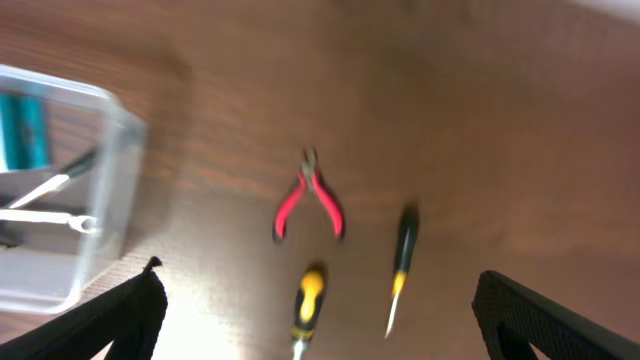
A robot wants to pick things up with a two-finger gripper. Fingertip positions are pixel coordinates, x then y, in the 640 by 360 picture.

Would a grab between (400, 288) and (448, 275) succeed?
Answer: No

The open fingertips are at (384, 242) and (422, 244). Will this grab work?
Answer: Yes

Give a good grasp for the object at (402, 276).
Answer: [[386, 251], [416, 256]]

